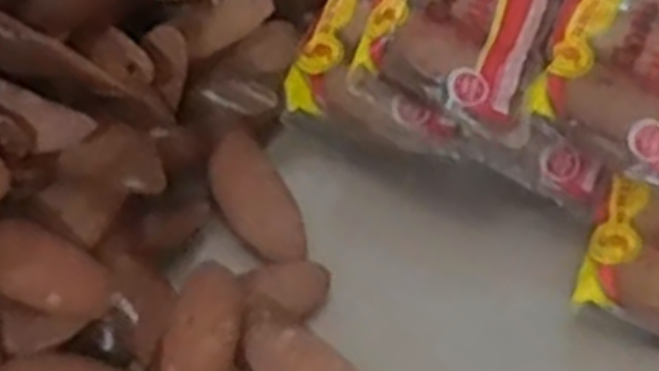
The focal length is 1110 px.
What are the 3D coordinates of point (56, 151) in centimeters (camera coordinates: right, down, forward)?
(-13.7, -1.8, 58.4)

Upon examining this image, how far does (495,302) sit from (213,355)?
159 millimetres

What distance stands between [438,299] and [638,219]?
0.405 feet

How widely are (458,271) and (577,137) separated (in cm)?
11.1

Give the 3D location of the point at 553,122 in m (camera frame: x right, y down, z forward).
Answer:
(0.122, -0.034, 0.599)

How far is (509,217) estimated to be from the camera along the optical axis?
0.67m

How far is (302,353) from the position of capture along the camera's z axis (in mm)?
602

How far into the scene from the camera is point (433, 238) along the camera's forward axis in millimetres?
667

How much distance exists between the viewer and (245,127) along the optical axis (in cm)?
64.8

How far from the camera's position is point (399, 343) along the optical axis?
61.2cm

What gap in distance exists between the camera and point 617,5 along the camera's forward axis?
60.8 cm

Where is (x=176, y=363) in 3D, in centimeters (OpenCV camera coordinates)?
(-7.8, 9.1, 59.0)

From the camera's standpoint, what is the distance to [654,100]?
59.2cm

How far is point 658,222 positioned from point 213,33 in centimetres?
27.6

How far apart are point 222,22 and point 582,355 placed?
0.28 meters

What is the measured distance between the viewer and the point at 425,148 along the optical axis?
645 mm

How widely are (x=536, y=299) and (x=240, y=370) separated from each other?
169 millimetres

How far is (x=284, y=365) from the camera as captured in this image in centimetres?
60.5
